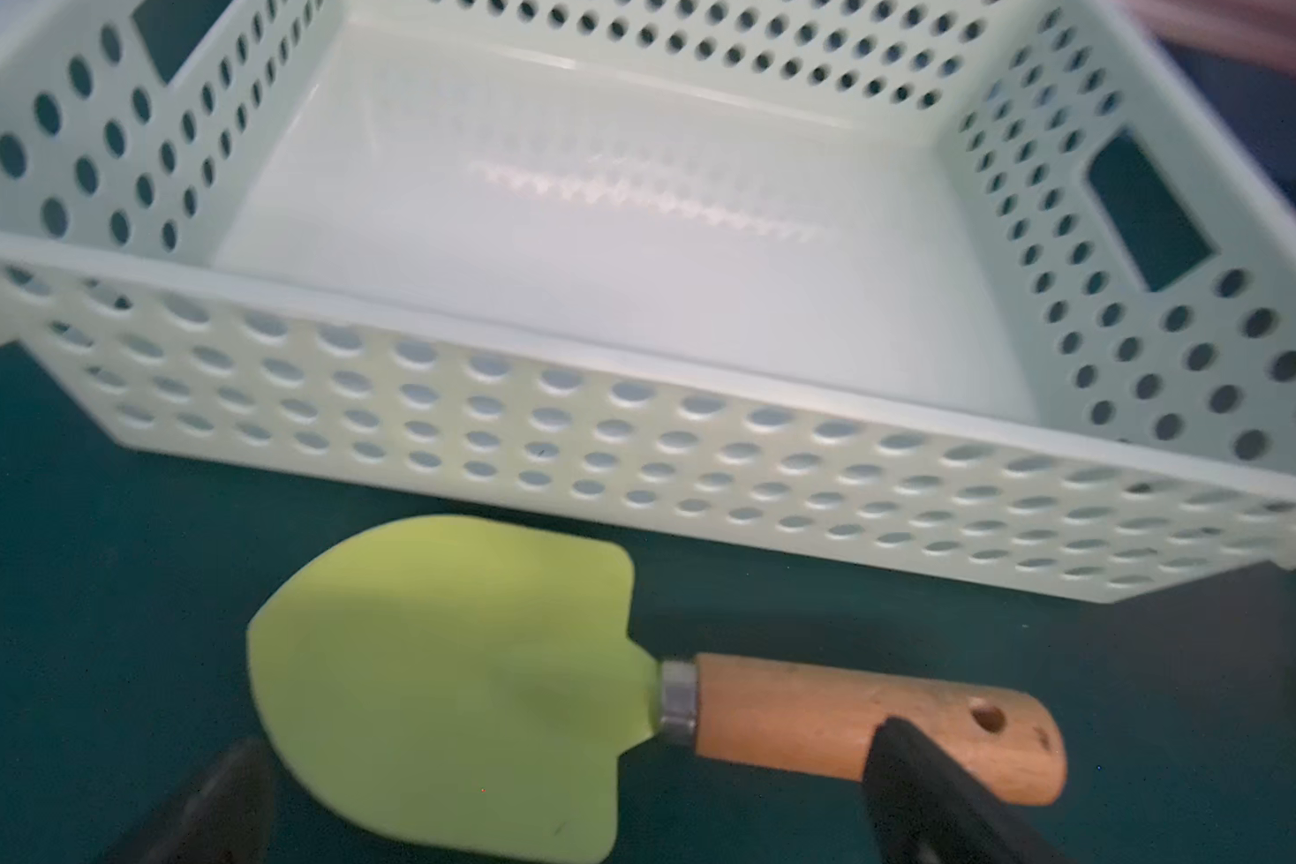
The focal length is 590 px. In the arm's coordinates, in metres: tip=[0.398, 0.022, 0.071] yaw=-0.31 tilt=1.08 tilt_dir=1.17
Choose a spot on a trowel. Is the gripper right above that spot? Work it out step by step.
Trowel: pixel (456, 686)
Going straight down, the gripper lands at: (523, 761)
Error right in the picture ≈ -0.016 m
Error up in the picture ≈ 0.015 m
Picture right, in the arm's axes = (cos(yaw), sin(yaw)) = (cos(-0.31), sin(-0.31)) = (0.952, -0.305)
Picture up, in the arm's axes = (-sin(yaw), cos(yaw)) = (0.305, 0.952)
Move = error right × picture right + error up × picture up = -0.016 × (0.952, -0.305) + 0.015 × (0.305, 0.952) = (-0.011, 0.019) m
Target = tip + move = (0.398, 0.022) + (-0.011, 0.019) = (0.387, 0.041) m
Length of the move = √((-0.011)² + 0.019²) = 0.022 m
Lined up (within 0.02 m)? 0.022 ≥ 0.02, so no
